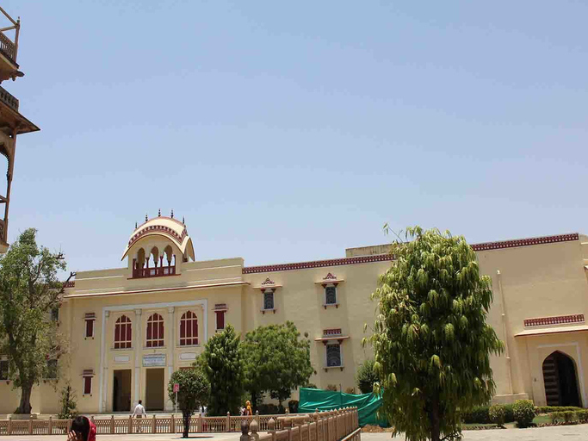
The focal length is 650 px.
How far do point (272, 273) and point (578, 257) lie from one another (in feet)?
50.6

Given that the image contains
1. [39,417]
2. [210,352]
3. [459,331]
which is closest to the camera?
[459,331]

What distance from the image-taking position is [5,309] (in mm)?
31896

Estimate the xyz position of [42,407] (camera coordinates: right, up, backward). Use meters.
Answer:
(-14.12, -10.52, -35.96)

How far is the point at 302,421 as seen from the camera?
38.6 feet

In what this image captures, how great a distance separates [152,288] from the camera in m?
36.5

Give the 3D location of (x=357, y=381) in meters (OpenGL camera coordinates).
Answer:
(3.15, -7.98, -31.98)

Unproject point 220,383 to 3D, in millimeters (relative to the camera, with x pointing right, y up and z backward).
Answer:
(-3061, -6822, -26927)

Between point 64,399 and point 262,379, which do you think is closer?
point 262,379

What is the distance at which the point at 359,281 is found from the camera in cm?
3392

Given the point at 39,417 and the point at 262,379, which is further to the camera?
the point at 39,417

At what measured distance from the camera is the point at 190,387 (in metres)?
22.8

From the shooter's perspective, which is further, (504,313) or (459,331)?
(504,313)

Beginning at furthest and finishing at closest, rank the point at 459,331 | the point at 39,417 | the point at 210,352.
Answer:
the point at 39,417, the point at 210,352, the point at 459,331

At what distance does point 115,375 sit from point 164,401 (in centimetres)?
316

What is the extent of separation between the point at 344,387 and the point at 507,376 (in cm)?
787

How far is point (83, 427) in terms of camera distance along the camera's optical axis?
6345 millimetres

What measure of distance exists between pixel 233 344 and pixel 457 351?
49.9 feet

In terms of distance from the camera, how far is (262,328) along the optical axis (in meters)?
30.9

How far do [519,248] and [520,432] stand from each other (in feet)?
38.4

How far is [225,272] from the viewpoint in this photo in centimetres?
3587

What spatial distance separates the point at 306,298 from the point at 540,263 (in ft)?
38.9

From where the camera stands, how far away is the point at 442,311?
1425cm
